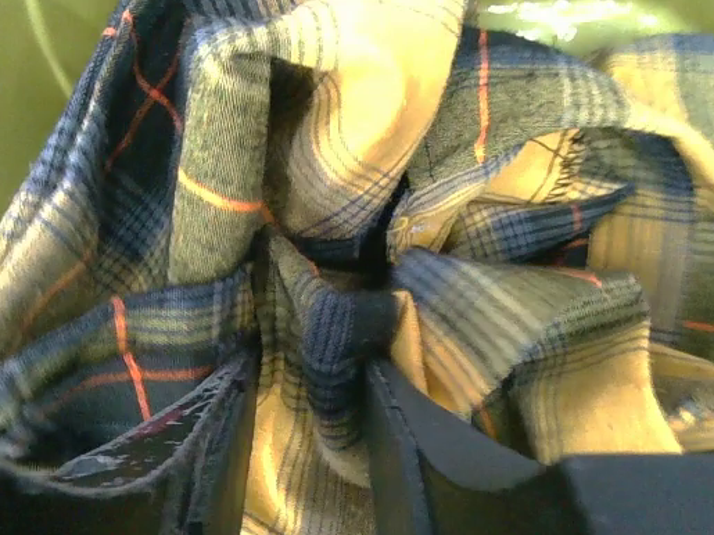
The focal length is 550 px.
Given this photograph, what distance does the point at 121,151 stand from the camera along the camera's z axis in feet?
0.463

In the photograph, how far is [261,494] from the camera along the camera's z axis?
135mm

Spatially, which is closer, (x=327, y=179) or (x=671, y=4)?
(x=327, y=179)

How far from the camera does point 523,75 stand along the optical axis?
0.501 feet

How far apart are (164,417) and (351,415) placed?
0.179 ft

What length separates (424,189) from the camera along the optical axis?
145 mm

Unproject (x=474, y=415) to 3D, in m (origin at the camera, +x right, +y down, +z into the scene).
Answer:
(0.028, 0.035, 0.131)

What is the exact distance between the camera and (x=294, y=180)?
5.34 inches

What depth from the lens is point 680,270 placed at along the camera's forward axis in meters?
0.170

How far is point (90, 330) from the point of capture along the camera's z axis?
5.00 inches

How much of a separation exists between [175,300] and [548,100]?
0.110 m

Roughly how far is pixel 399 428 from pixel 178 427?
3.7 cm

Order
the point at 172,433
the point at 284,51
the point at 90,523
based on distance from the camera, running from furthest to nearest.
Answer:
the point at 284,51, the point at 172,433, the point at 90,523

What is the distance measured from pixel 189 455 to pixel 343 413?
62mm

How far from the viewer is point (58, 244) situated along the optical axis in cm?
12.6

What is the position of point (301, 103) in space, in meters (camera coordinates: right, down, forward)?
(-0.013, -0.039, 0.131)

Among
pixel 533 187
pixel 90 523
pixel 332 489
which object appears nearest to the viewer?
pixel 90 523

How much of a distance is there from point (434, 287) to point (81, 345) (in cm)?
8.8

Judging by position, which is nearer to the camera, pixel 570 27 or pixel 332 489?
pixel 332 489

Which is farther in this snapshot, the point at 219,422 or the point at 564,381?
the point at 564,381

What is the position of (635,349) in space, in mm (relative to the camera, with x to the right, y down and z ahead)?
(69, 21, 139)

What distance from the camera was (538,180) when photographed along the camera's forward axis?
0.159 m

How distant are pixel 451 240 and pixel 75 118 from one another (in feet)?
0.341
